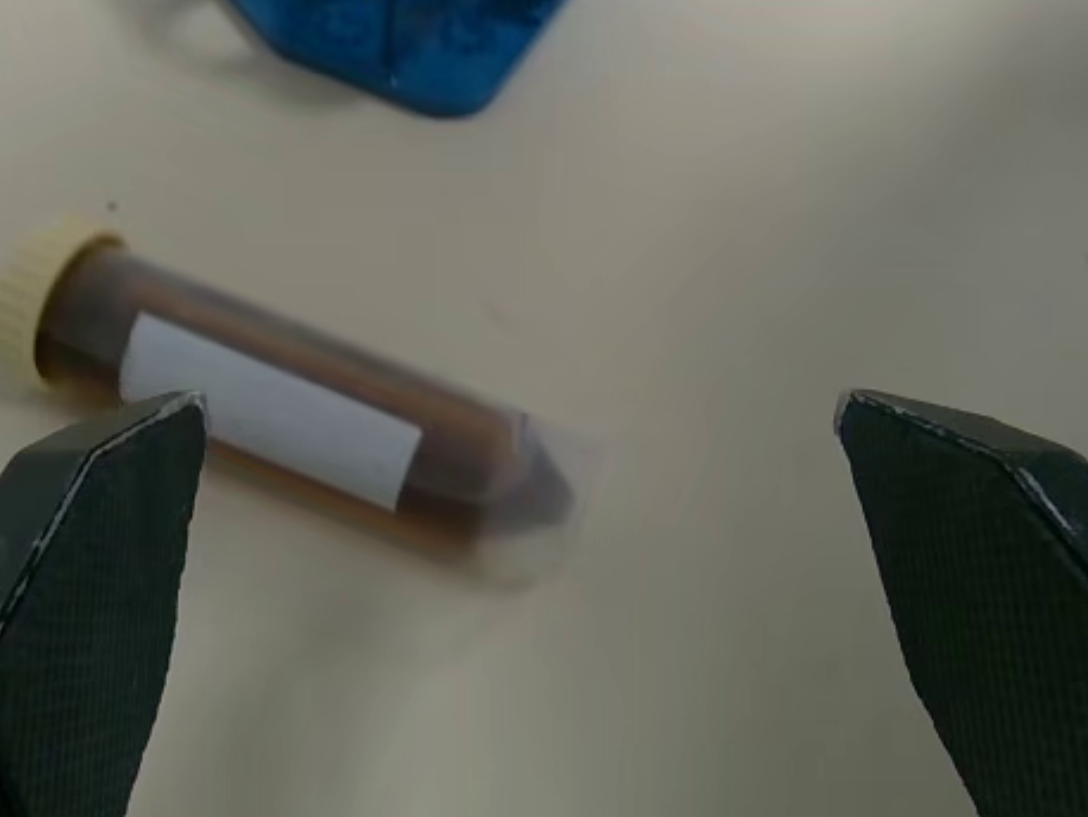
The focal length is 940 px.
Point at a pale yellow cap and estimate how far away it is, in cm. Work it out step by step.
Pixel: (41, 257)
Edge pixels: (0, 363), (84, 219)
Size in the image = sqrt((84 - 0)^2 + (363 - 219)^2) = 167 px
True size ≈ 3.4 cm
Distance from the camera = focal length * true size / size in the image = 940 * 3.4 / 167 = 19.1 cm
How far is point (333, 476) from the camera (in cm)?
17.3
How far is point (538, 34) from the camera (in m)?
0.277
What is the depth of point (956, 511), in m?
0.079
